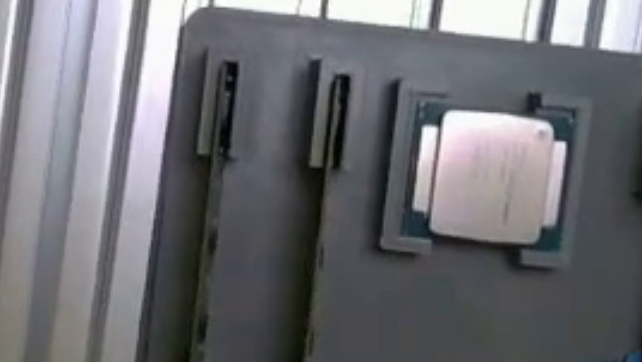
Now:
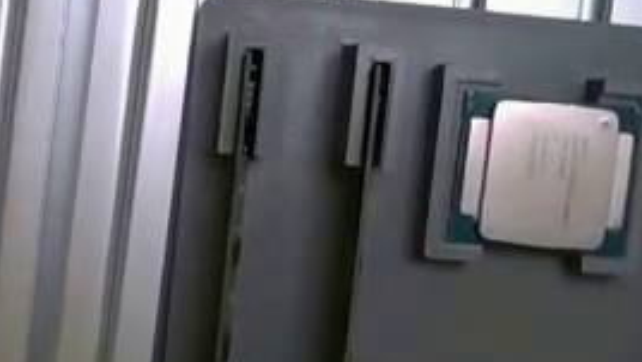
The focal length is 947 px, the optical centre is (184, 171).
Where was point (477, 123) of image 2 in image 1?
[428, 130]
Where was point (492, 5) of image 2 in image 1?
[444, 25]
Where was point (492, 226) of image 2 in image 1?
[440, 222]
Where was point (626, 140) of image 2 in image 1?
[560, 147]
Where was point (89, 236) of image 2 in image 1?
[84, 227]
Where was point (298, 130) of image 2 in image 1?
[270, 135]
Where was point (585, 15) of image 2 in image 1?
[529, 34]
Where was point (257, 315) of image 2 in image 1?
[232, 299]
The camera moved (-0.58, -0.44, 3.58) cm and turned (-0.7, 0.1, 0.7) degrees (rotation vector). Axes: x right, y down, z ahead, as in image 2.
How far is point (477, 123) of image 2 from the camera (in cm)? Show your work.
Same point in image 1: (428, 130)
Lens distortion: small
With the camera's turn undone = (428, 130) rotated by (0.7, -0.1, -0.7) degrees = (426, 115)
Parallax in x = 426 - 477 = -51 px
Pixels from centre = 426 - 184 = 242 px
Depth = (focal length × move right - pixels from centre × move ahead) / parallax = (947 × (-0.58) - 242 × 3.58) / (-51) = (-549.26 - 866.36) / (-51) = -1415.62 / (-51) = 27.8 cm
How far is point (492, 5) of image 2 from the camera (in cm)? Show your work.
Same point in image 1: (444, 25)
Lens distortion: small
With the camera's turn undone = (444, 25) rotated by (0.7, -0.1, -0.7) degrees = (441, 10)
Parallax in x = 441 - 492 = -51 px
Pixels from centre = 441 - 184 = 257 px
Depth = (focal length × move right - pixels from centre × move ahead) / parallax = (947 × (-0.58) - 257 × 3.58) / (-51) = (-549.26 - 920.06) / (-51) = -1469.32 / (-51) = 28.8 cm
